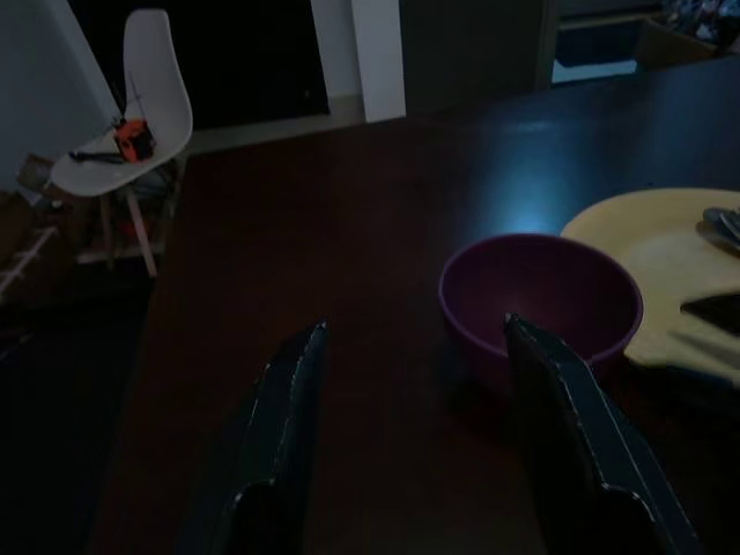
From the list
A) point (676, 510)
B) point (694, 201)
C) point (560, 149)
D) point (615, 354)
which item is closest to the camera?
point (676, 510)

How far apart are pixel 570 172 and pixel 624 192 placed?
5.4cm

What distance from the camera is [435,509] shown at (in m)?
0.216

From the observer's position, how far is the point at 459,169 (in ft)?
1.535

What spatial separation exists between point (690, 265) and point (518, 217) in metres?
0.128

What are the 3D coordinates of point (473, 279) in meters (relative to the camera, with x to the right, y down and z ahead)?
(0.058, 0.002, 0.278)

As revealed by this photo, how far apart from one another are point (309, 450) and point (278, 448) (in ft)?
0.054

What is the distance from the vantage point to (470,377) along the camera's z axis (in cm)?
27.0

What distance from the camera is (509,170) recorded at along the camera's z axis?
45.8 cm

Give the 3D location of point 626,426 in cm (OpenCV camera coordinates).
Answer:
(3.9, 2.3, 7.2)

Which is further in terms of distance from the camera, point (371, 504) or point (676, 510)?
point (371, 504)

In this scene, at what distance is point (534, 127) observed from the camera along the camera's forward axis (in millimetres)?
522

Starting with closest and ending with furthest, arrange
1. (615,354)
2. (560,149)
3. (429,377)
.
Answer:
(615,354) < (429,377) < (560,149)

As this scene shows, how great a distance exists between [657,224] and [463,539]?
0.919 feet

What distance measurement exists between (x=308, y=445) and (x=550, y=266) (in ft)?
0.748

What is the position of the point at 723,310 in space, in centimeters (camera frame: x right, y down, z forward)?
(20.1, 2.0, 27.0)

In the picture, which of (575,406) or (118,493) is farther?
(118,493)

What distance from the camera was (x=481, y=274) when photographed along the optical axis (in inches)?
11.06

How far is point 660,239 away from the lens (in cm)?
34.5

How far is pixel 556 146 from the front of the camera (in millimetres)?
485

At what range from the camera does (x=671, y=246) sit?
339 mm

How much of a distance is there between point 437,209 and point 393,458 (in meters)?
0.238

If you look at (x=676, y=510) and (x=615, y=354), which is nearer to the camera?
(x=676, y=510)
